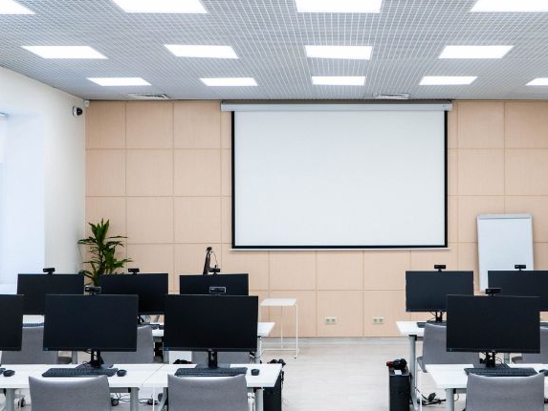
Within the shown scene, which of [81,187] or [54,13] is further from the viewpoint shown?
[81,187]

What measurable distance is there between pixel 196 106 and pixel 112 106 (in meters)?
1.18

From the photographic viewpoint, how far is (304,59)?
7273mm

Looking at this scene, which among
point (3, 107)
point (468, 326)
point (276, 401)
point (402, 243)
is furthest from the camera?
point (402, 243)

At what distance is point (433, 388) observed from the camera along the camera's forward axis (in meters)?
7.62

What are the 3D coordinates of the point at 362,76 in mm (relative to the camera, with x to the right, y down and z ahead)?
(1014, -1464, 8247)

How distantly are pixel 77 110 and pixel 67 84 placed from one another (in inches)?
39.8

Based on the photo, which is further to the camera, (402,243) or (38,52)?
(402,243)

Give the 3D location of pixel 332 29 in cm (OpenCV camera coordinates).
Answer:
(48, -144, 592)

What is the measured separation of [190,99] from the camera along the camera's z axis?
10.4 meters

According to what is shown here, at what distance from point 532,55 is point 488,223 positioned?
3.52 meters

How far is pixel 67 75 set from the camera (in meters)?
8.47

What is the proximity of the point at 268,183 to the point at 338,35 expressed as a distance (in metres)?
4.42

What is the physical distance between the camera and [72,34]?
20.9 feet

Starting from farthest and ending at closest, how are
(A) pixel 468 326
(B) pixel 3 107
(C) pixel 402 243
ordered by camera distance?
(C) pixel 402 243 → (B) pixel 3 107 → (A) pixel 468 326

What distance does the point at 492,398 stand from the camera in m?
4.37

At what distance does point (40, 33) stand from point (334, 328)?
5.77m

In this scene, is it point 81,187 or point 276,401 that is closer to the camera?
point 276,401

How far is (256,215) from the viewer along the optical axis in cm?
1040

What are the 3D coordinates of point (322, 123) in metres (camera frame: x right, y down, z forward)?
(0.70, -1.16, 10.30)

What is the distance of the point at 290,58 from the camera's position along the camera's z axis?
7.24 m

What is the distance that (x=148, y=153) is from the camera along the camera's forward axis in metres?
10.5

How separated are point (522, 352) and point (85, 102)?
293 inches
